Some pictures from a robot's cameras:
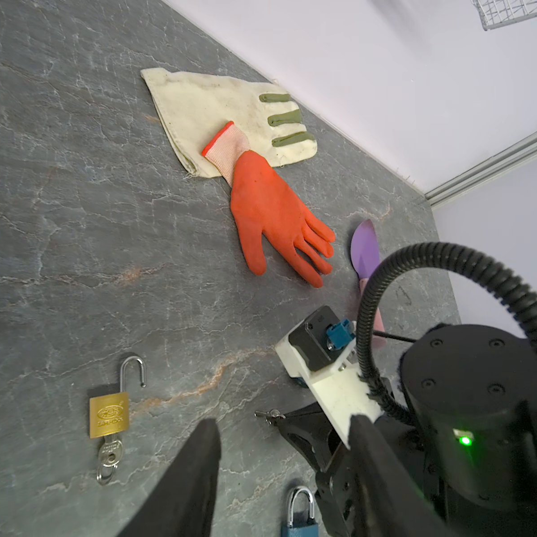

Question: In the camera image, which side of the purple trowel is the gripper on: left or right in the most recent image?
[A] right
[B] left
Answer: B

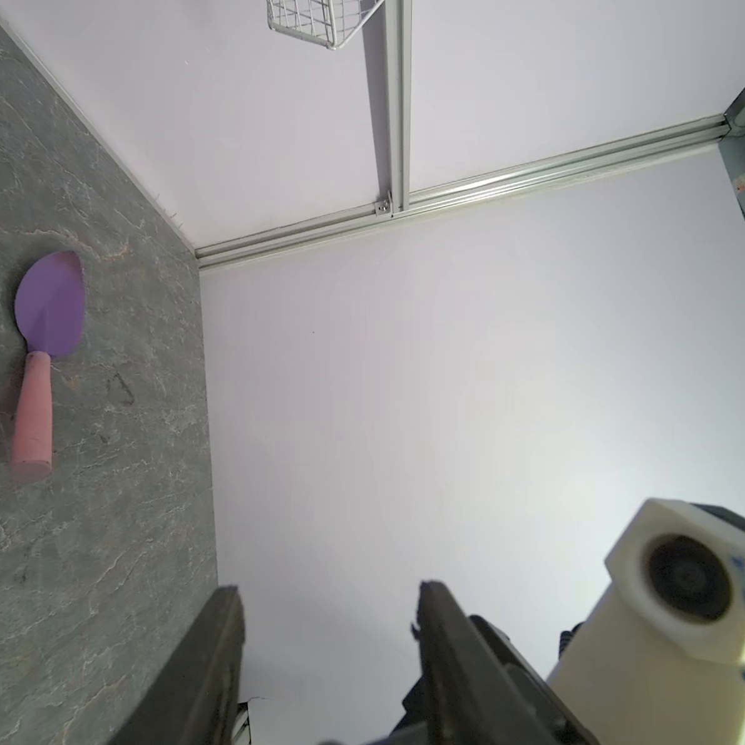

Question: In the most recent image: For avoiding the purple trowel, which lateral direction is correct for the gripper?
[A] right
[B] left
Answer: A

